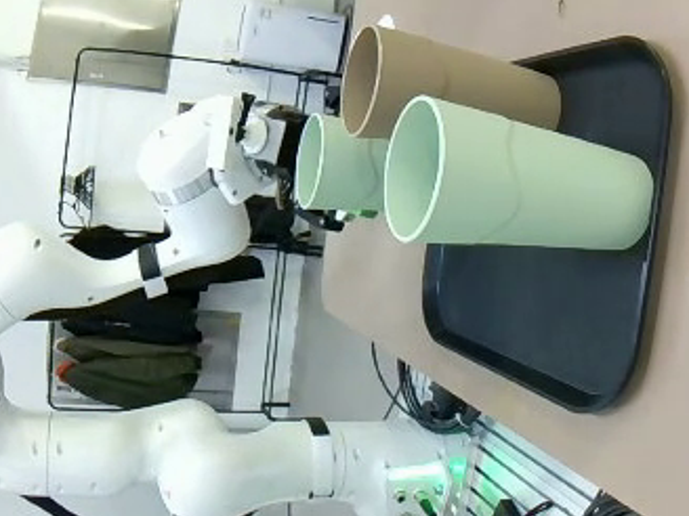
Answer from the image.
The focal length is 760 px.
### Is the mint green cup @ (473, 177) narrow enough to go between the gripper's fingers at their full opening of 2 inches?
no

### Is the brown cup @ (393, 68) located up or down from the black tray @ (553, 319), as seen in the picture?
up

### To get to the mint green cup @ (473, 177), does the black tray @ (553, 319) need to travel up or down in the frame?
up

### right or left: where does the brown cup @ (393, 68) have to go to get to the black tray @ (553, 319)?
right

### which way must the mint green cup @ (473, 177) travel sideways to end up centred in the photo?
left

